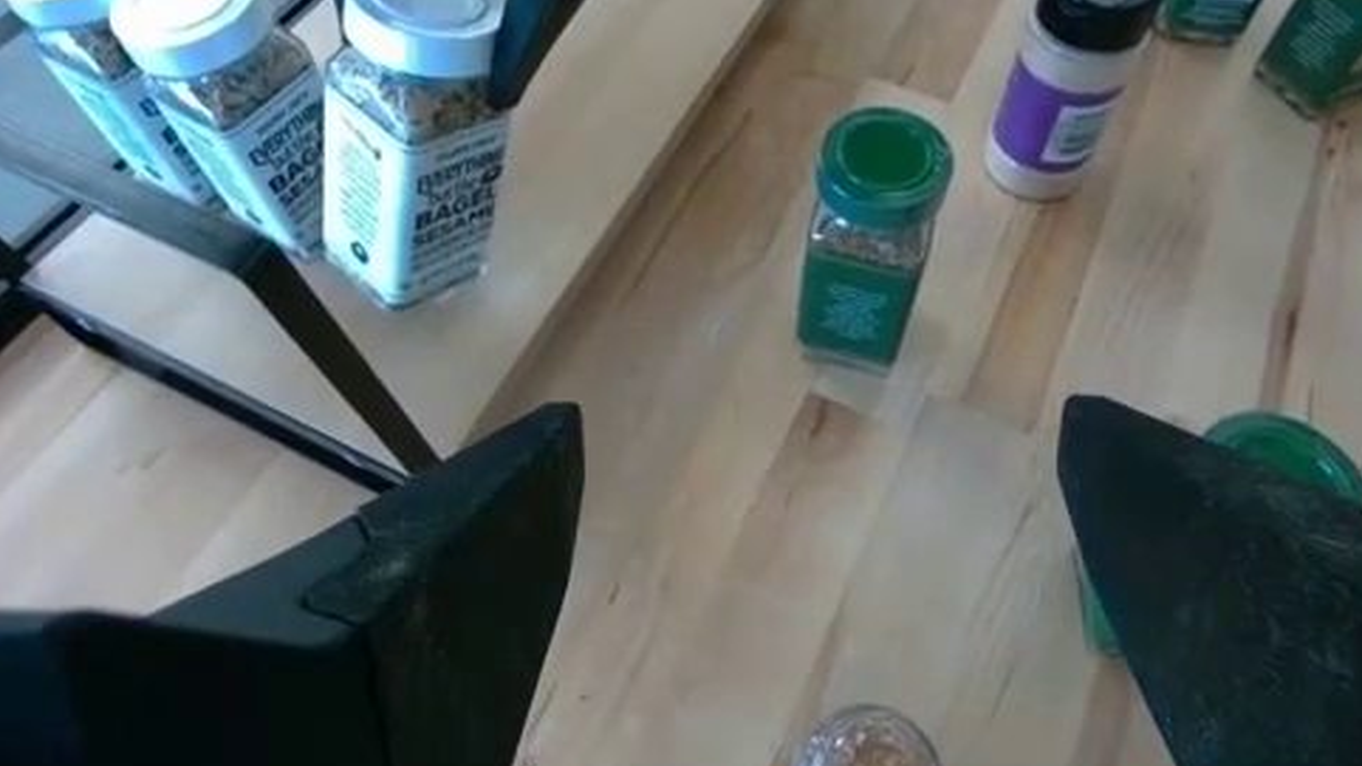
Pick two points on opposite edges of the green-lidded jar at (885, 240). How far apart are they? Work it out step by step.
Physical size ≈ 4.1 cm
Edge pixels: (812, 219), (929, 253)
Size in pixels = sqrt((929 - 812)^2 + (253 - 219)^2) = 122 px
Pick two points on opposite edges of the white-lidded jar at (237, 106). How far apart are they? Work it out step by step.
Physical size ≈ 5.0 cm
Edge pixels: (186, 141), (310, 57)
Size in pixels = sqrt((310 - 186)^2 + (141 - 57)^2) = 150 px
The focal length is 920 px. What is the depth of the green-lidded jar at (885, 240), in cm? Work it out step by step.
Distance from the camera = focal length * physical size / size in pixels = 920 * 4.1 / 122 = 30.9 cm
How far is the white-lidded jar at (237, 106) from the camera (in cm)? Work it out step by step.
Distance from the camera = focal length * physical size / size in pixels = 920 * 5.0 / 150 = 30.7 cm
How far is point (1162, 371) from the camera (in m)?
0.38
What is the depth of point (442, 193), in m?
0.28
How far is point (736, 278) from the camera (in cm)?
40.4
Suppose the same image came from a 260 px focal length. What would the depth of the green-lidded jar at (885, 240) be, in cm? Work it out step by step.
Distance from the camera = focal length * physical size / size in pixels = 260 * 4.1 / 122 = 8.7 cm
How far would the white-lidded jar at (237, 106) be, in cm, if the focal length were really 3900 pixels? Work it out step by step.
Distance from the camera = focal length * physical size / size in pixels = 3900 * 5.0 / 150 = 130.0 cm
